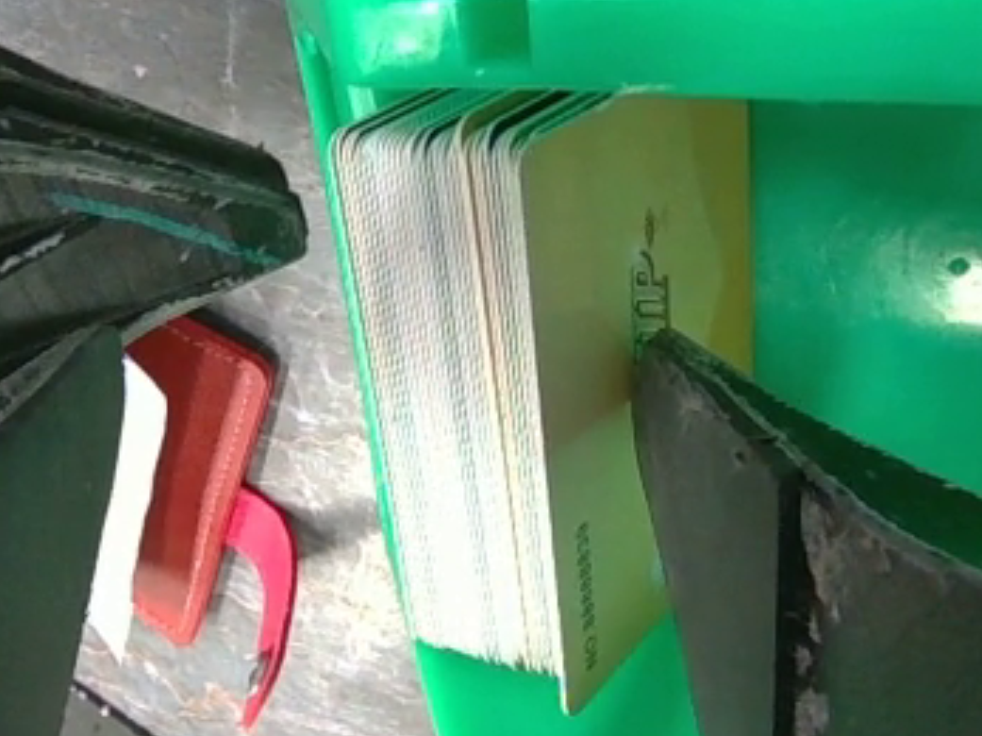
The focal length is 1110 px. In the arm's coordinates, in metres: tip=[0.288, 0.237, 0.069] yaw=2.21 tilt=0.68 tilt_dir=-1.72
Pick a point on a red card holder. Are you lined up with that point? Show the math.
Red card holder: at (213, 380)
Spot straight below the gripper: (374, 351)
Error right in the picture ≈ -0.072 m
Error up in the picture ≈ -0.056 m
Picture right, in the arm's axes = (cos(yaw), sin(yaw)) = (cos(2.21), sin(2.21)) = (-0.597, 0.803)
Picture up, in the arm's axes = (-sin(yaw), cos(yaw)) = (-0.803, -0.597)
Move = error right · picture right + error up · picture up = -0.072 · (-0.597, 0.803) + (-0.056) · (-0.803, -0.597) = (0.088, -0.024) m
New position = tip + move = (0.288, 0.237) + (0.088, -0.024) = (0.376, 0.213) m
Length of the move = √(0.088² + (-0.024)²) = 0.091 m
Lined up (within 0.02 m)? 0.091 ≥ 0.02, so no
